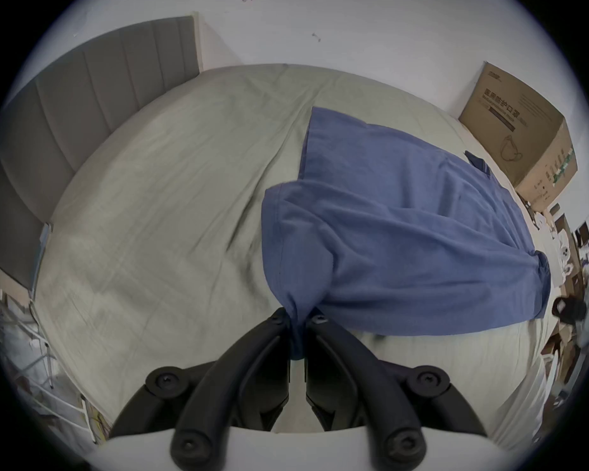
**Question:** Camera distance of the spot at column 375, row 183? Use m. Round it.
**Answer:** 0.19

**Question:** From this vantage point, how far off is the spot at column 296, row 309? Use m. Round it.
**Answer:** 0.10

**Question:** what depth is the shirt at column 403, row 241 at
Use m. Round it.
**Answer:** 0.15

